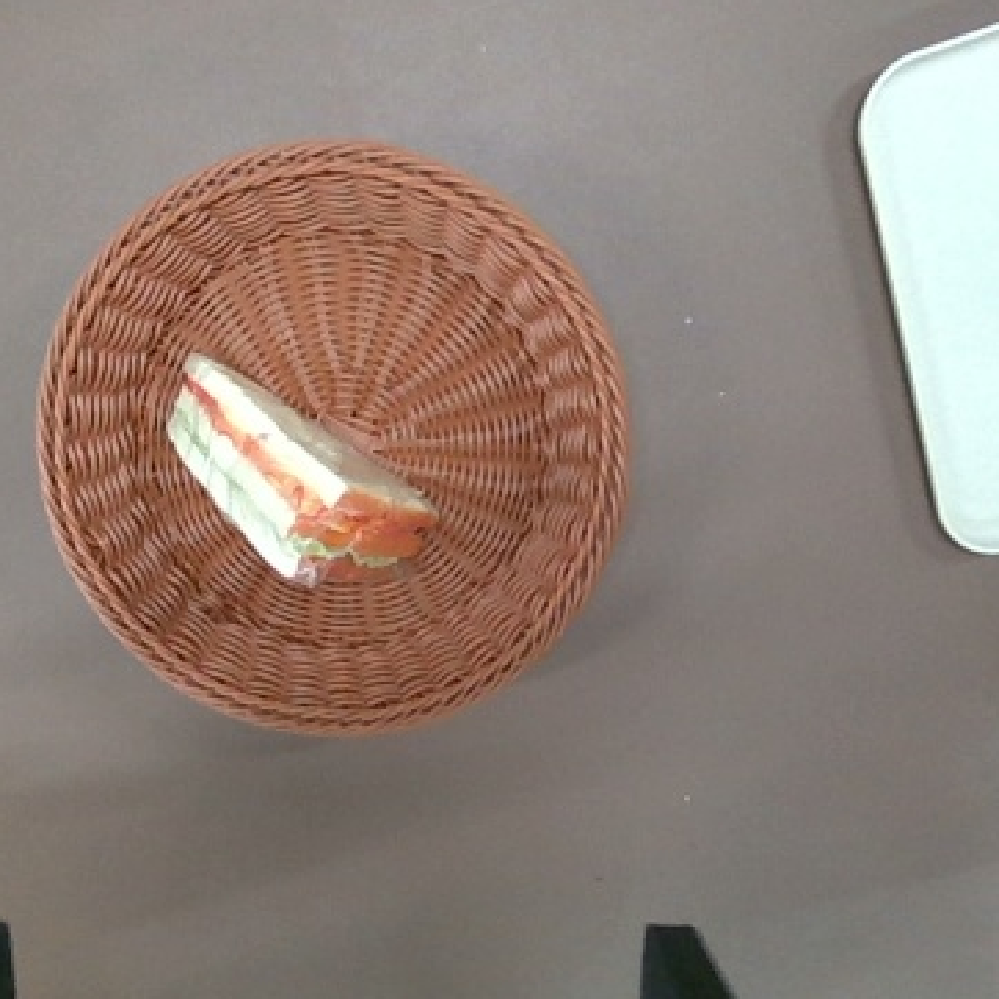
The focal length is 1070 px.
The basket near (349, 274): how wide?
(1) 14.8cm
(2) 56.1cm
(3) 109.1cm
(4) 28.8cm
4
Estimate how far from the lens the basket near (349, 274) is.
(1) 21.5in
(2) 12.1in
1
